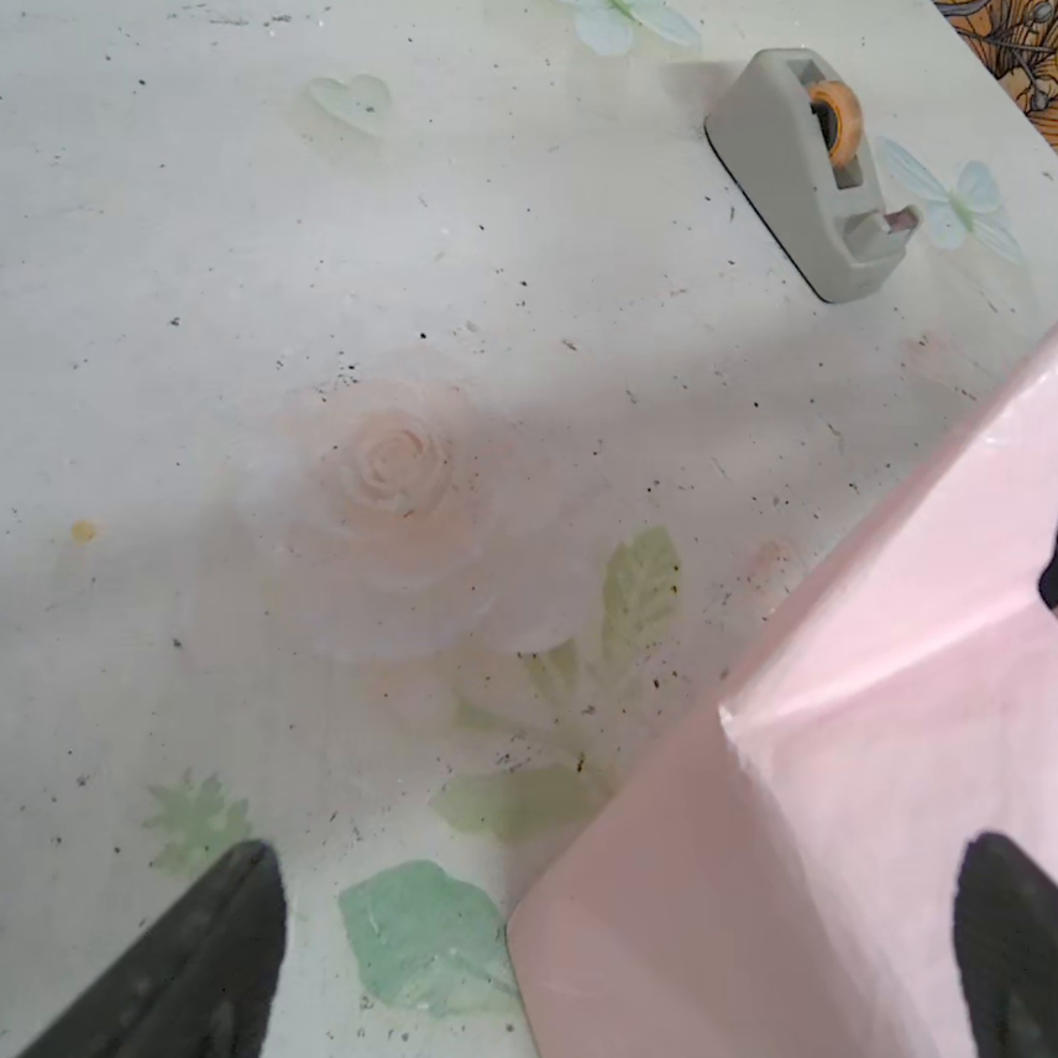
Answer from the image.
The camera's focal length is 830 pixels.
Can you estimate how long the small grey tape dispenser at [782, 116] is?
Options: 11.8 centimeters | 50.5 centimeters | 24.4 centimeters
Answer: 11.8 centimeters
What's the z-distance of the small grey tape dispenser at [782, 116] from the camera?
Options: 40.5 centimeters | 119.7 centimeters | 23.6 centimeters | 69.7 centimeters
Answer: 40.5 centimeters
